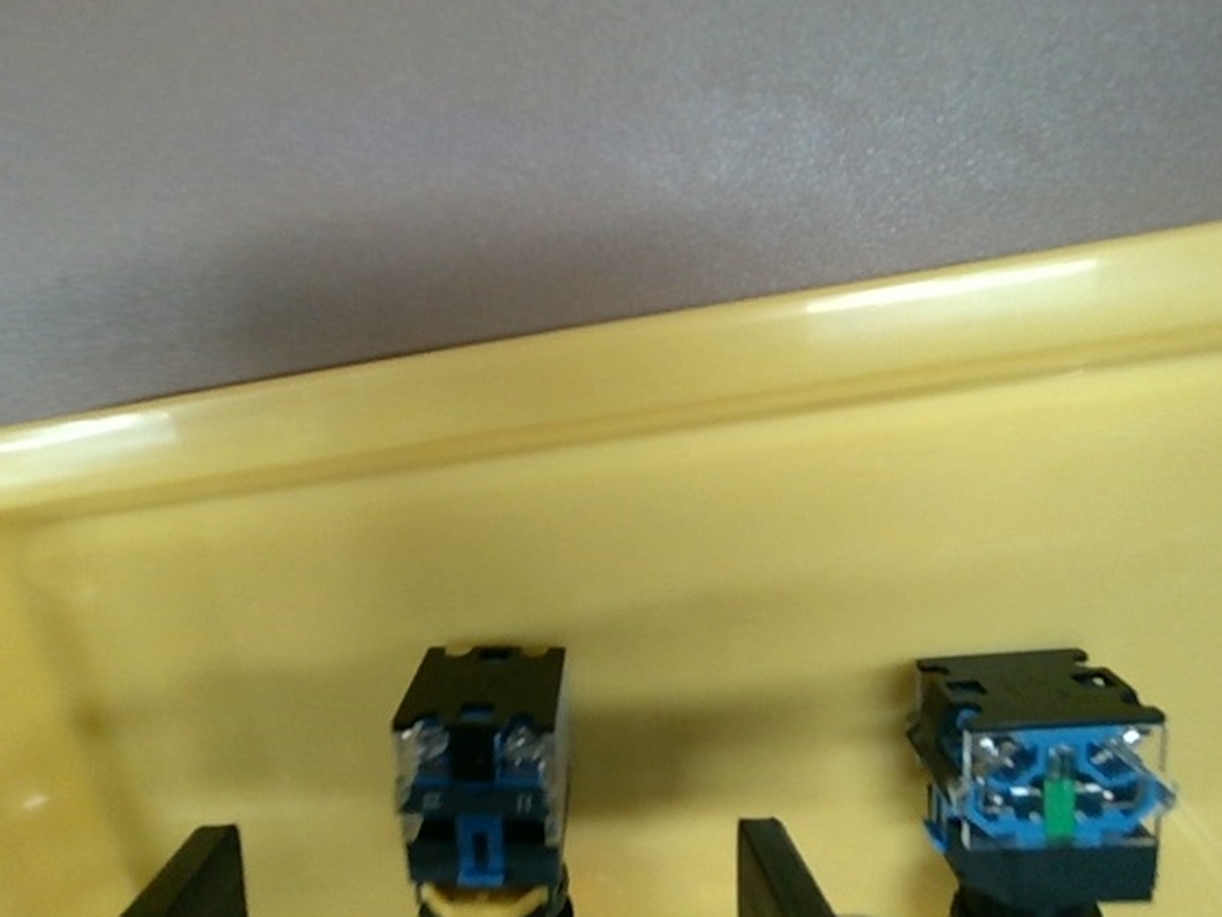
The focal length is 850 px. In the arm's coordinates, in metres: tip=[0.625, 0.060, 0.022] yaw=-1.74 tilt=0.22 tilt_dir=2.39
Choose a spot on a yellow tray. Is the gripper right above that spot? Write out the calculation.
Yellow tray: at (139, 624)
Going straight down, the gripper lands at: (491, 839)
Offset right in the image: about -0.082 m
Offset up in the image: about 0.032 m
Image right, in the arm's axes = (cos(yaw), sin(yaw)) = (cos(-1.74), sin(-1.74)) = (-0.168, -0.986)
Image up, in the arm's axes = (-sin(yaw), cos(yaw)) = (0.986, -0.168)
Move = offset right * image right + offset up * image up = -0.082 * (-0.168, -0.986) + 0.032 * (0.986, -0.168) = (0.045, 0.075) m
Target = tip + move = (0.625, 0.060) + (0.045, 0.075) = (0.670, 0.135) m
Distance to move = sqrt(0.045^2 + 0.075^2) = 0.087 m
Lined up (within 0.02 m)? 0.087 >= 0.02, so no
